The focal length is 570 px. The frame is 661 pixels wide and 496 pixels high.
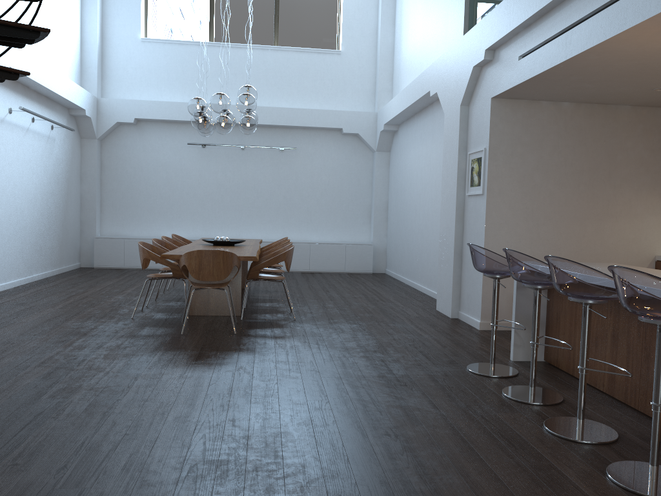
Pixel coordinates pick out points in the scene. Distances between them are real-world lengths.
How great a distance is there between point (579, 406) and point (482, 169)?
3447 millimetres

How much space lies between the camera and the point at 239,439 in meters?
3.05

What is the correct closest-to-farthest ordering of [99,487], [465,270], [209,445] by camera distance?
[99,487] < [209,445] < [465,270]

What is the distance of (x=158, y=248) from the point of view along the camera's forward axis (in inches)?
267

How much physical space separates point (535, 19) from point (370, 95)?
23.8 ft

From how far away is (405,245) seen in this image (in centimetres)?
1047

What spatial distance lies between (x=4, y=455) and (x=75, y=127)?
9386 millimetres

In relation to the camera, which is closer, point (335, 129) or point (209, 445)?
point (209, 445)

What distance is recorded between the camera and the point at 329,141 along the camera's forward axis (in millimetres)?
12111

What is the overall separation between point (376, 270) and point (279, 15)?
19.0 ft

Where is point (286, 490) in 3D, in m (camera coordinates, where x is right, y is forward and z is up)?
(-0.19, 2.50, -1.06)

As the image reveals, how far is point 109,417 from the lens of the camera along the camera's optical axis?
10.9ft

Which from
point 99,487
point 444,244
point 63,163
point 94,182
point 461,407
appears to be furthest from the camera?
point 94,182

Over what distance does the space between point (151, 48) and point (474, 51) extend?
764 cm

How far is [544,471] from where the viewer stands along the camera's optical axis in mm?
2769

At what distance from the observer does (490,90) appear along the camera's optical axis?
20.1ft

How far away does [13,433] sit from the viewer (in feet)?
9.97

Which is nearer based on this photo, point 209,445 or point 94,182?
point 209,445

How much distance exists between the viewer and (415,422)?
3.39 meters

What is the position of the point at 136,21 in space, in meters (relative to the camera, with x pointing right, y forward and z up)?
(-3.91, 11.53, 4.56)

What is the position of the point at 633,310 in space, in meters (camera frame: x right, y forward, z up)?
(1.38, 2.61, -0.29)

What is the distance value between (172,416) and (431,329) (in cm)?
347
